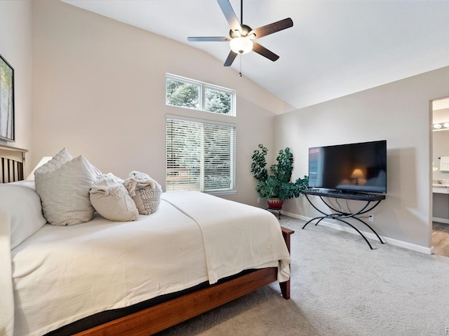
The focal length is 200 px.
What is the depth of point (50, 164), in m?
1.62
